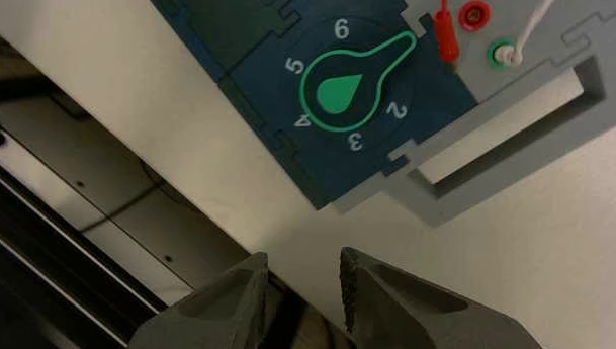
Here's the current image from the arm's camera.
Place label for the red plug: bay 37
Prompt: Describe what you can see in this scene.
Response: A blue and grey board with a numbered green dial and coloured sockets sits on a pale surface. The dark tips of a gripper reach in from the bottom, and a darker area with metal rails lies off the edge of the surface on the left.

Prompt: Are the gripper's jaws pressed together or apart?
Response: The gripper's jaws are apart, with a gap between them.

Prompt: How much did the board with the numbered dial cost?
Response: Can't tell from the photo.

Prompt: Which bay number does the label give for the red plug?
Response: The label gives bay 37 for the red plug.

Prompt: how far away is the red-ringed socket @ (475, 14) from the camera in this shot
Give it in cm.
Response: The camera is 21.7 centimetres from the red-ringed socket @ (475, 14).

